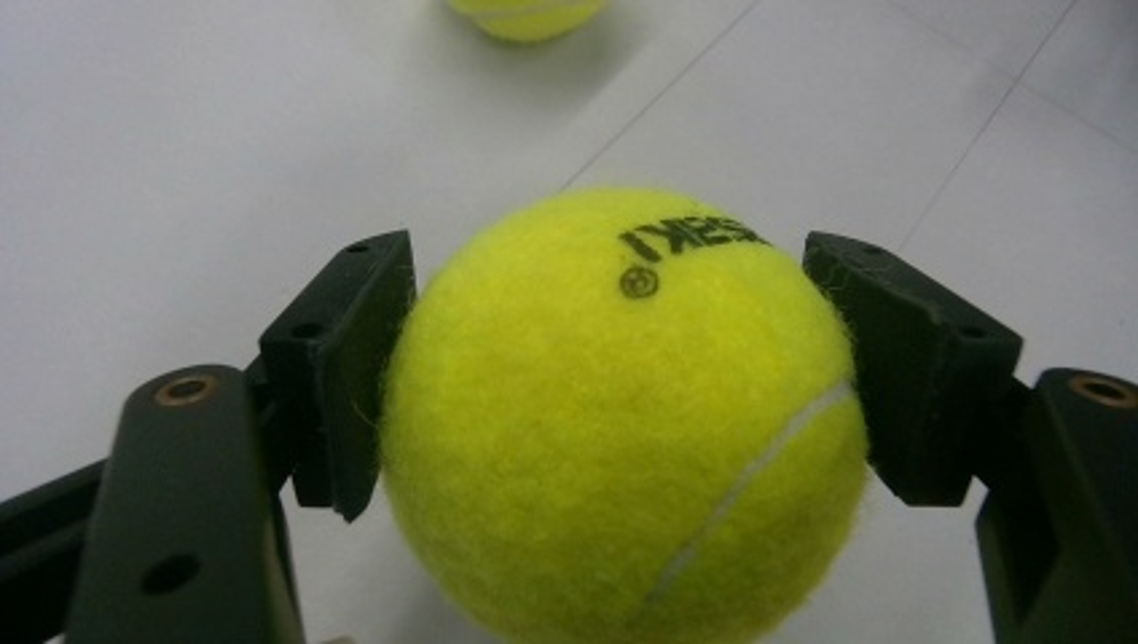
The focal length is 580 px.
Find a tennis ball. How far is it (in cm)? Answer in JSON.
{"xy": [621, 430], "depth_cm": 6.6}
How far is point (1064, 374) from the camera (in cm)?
7.4
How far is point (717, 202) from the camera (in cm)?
18.4
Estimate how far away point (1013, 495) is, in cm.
7.2
